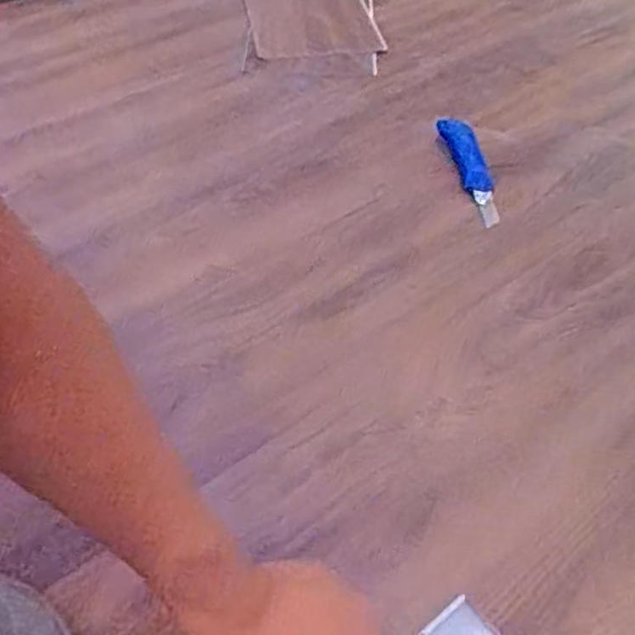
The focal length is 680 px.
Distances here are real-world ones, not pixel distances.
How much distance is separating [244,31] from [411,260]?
1.740ft

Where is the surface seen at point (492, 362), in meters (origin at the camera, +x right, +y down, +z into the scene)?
(0.155, 0.040, 0.604)

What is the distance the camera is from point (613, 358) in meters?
0.600

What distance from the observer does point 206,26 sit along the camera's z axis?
1.017 m

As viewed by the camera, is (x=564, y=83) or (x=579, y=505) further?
(x=564, y=83)

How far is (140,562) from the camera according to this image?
343mm

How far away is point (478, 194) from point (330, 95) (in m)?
0.257

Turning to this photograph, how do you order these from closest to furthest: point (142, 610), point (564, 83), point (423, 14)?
point (142, 610)
point (564, 83)
point (423, 14)

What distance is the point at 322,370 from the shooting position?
60.0 centimetres

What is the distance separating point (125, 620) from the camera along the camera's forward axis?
46.6 centimetres

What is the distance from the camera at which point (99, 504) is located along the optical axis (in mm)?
335

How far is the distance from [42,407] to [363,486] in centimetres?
28.1

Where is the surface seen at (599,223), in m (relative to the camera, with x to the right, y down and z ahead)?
(0.303, -0.101, 0.728)

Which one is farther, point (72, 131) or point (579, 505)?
point (72, 131)

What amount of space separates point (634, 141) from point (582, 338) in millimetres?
327

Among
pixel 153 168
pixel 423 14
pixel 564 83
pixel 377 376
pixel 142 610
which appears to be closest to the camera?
pixel 142 610

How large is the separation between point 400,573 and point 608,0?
0.917m

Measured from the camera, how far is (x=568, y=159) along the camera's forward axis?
78.4 centimetres

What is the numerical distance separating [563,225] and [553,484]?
31.3 centimetres

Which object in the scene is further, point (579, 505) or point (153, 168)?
point (153, 168)

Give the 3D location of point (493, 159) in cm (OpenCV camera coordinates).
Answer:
(20.2, -18.2, 78.0)

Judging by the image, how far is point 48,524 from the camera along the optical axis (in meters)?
0.512

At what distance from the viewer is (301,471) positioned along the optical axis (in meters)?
0.536
